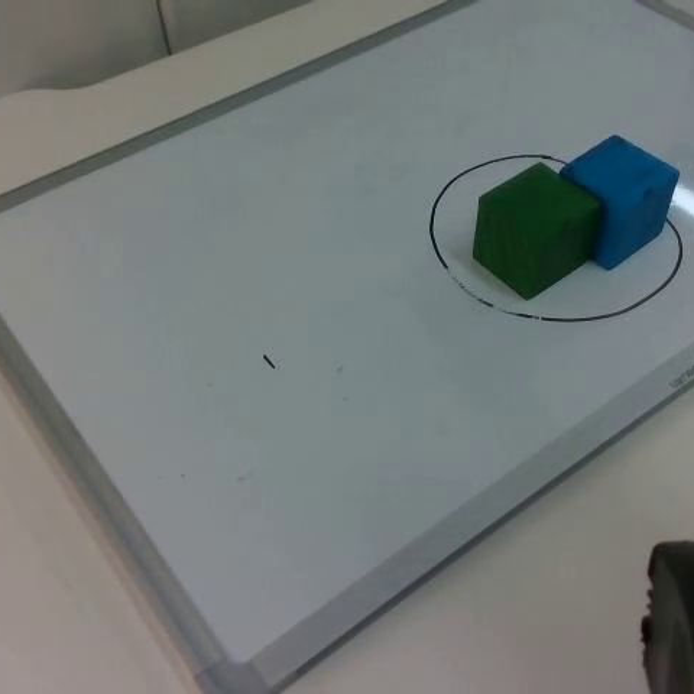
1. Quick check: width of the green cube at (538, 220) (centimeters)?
I'd say 7.2 centimeters.
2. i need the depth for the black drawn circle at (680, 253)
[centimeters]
Its depth is about 54.9 centimeters.
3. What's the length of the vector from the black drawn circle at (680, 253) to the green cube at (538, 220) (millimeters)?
~110 millimeters
